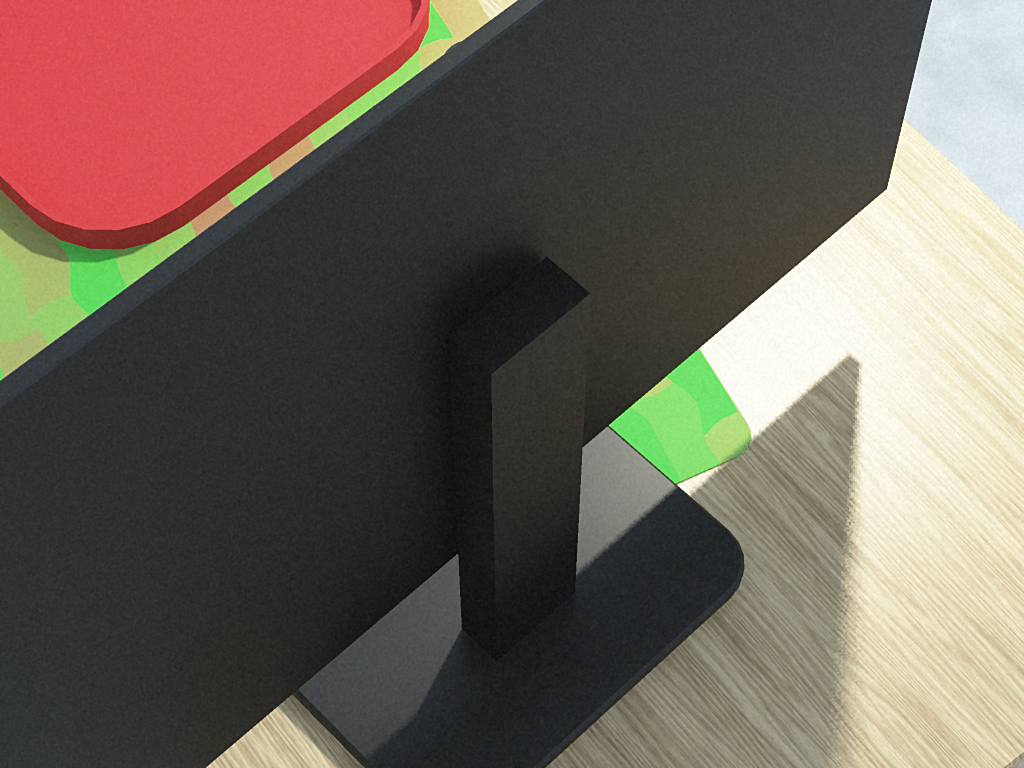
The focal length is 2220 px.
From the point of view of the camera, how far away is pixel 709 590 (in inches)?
44.10

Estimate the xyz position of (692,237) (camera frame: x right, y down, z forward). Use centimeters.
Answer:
(8.2, -6.6, 100.3)

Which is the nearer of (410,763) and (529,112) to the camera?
(529,112)

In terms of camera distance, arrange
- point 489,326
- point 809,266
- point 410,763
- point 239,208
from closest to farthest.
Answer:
point 239,208 < point 489,326 < point 410,763 < point 809,266

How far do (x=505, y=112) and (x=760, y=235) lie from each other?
293 mm

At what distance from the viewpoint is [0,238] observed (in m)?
1.247

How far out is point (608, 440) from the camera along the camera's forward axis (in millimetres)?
1166

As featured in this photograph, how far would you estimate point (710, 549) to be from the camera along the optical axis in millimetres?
1132

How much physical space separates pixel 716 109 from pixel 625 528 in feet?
0.925

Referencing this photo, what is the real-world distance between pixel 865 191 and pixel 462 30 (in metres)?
0.307

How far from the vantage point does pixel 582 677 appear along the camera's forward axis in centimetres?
109.5

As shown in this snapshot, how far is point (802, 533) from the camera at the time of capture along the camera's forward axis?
1150 millimetres

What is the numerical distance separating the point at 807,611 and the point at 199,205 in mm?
409

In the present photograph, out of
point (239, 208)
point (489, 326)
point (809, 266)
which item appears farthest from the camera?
point (809, 266)

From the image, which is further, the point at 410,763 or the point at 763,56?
the point at 410,763

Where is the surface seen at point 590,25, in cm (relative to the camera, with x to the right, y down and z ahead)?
(2.8, -13.0, 80.3)

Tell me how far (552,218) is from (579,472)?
16.8 cm

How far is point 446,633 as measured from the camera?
1.108m

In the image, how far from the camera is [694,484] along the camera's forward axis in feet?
3.822

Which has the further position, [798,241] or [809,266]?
[809,266]

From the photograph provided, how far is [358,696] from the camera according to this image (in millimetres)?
1090

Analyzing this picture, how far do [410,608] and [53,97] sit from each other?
0.397m

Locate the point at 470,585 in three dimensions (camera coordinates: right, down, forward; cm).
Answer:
(-2.0, 9.6, 105.5)
